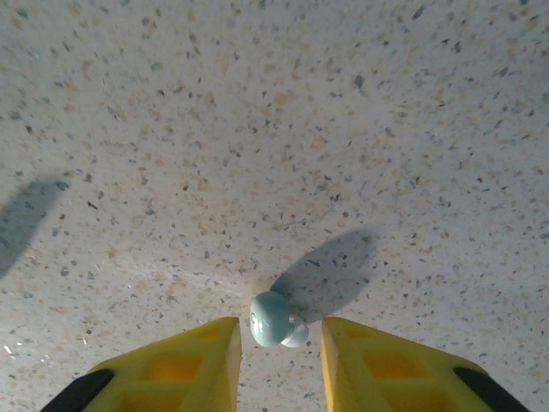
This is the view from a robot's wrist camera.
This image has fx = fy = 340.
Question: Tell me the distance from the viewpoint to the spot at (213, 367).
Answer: 0.064 m

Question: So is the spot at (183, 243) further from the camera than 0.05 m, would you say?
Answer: yes

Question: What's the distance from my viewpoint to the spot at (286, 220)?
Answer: 0.127 m

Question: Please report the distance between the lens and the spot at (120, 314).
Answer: 0.135 m

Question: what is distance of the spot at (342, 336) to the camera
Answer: 0.077 m

